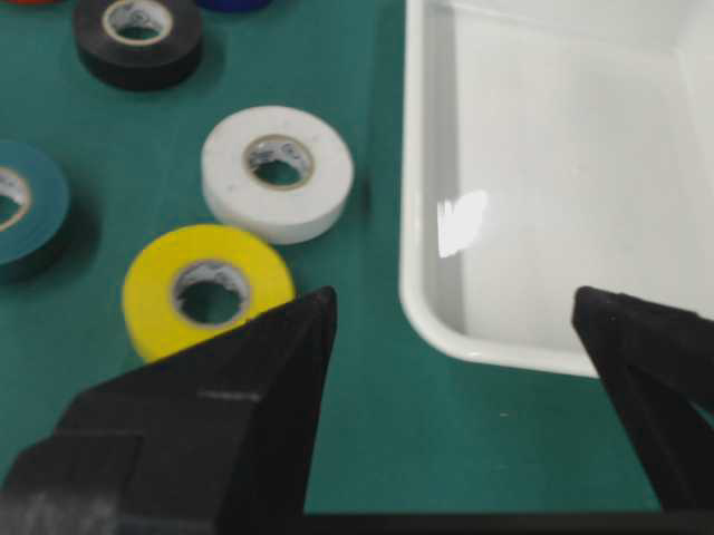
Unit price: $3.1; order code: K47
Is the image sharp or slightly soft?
Slightly soft
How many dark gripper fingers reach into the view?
Two
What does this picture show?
Rolls of tape in several colours lie on a green surface beside an empty white tray, with a dark gripper in the foreground.
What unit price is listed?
The listed unit price is $3.1.
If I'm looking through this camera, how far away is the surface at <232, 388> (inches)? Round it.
4 inches.
